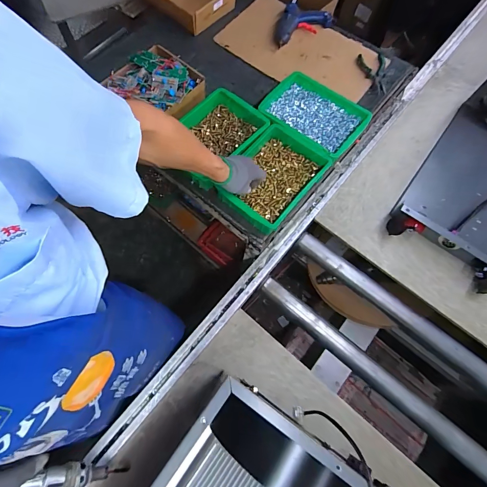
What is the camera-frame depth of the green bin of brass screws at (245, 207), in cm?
77.5
